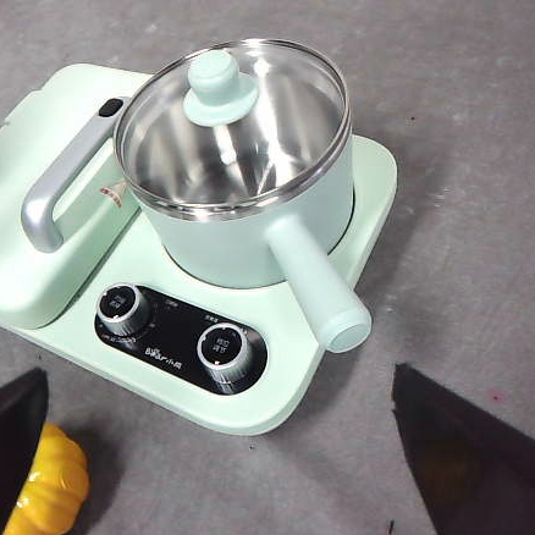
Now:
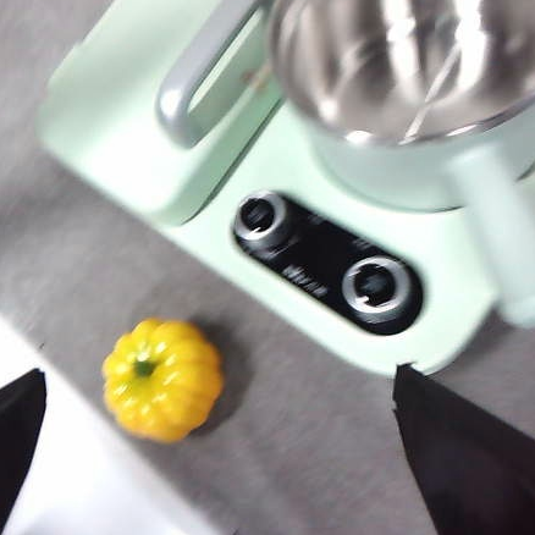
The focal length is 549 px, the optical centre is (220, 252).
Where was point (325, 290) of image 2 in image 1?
[181, 364]
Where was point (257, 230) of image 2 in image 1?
[118, 315]
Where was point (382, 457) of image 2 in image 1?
[251, 527]
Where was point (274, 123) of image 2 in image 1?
[132, 230]
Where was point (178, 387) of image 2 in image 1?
[41, 484]
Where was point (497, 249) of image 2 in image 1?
[307, 289]
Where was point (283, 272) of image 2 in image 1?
[144, 352]
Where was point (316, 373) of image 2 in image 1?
[184, 456]
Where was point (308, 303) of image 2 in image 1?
[167, 376]
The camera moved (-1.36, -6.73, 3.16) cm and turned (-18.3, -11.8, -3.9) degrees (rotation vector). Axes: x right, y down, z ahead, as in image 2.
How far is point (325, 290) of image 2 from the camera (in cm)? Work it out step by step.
In image 1: (181, 364)
Lens distortion: small
With the camera's turn undone = (181, 364) rotated by (18.3, 11.8, 3.9) degrees = (294, 187)
Parallax in y = 187 - 290 = -103 px
Pixels from centre = 187 - 252 = -65 px
Depth = (focal length · move down - pixels from centre · move ahead) / parallax = (549 · (-6.73) - (-65) · 3.16) / (-103) = (-3694.77 - (-205.4)) / (-103) = -3489.37 / (-103) = 33.9 cm
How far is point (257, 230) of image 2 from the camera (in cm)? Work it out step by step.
In image 1: (118, 315)
Lens distortion: small
With the camera's turn undone = (118, 315) rotated by (18.3, 11.8, 3.9) degrees = (234, 134)
Parallax in y = 134 - 230 = -96 px
Pixels from centre = 134 - 252 = -118 px
Depth = (focal length · move down - pixels from centre · move ahead) / parallax = (549 · (-6.73) - (-118) · 3.16) / (-96) = (-3694.77 - (-372.88)) / (-96) = -3321.89 / (-96) = 34.6 cm
